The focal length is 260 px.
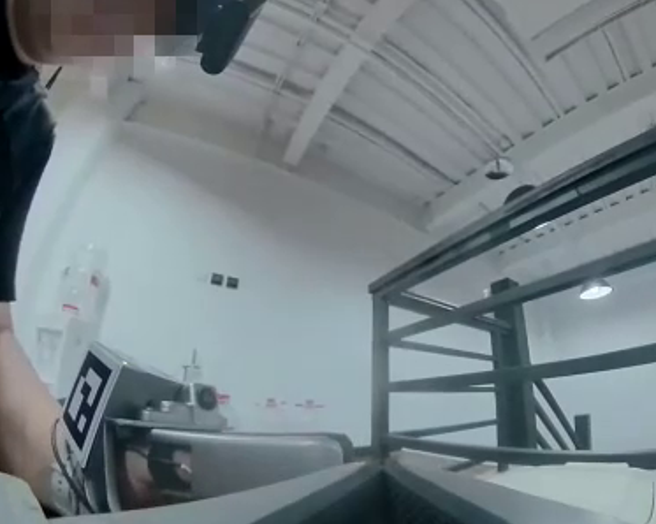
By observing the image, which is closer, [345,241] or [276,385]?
[276,385]

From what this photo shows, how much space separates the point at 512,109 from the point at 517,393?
3.06 meters

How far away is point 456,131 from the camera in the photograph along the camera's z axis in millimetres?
2968

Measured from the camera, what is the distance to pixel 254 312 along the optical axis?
2.54 meters

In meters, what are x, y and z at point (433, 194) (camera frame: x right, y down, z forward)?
(1.588, -1.103, 3.956)

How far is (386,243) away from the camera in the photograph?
11.979 ft

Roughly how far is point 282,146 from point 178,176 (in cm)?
130.5

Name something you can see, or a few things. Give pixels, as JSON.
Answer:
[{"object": "bin", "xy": [619, 489]}]

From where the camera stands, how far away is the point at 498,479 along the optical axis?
3.187 feet

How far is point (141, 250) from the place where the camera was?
238.2 centimetres

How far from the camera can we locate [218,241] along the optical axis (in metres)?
2.72

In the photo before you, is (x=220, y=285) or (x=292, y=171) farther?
(x=292, y=171)

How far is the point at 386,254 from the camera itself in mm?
3568

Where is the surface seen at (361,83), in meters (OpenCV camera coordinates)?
(0.281, -1.940, 2.722)

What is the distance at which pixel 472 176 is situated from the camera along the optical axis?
11.221ft

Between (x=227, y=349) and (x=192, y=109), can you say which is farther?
(x=192, y=109)

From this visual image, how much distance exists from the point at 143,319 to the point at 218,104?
247.0 centimetres

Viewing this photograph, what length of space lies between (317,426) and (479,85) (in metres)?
3.85
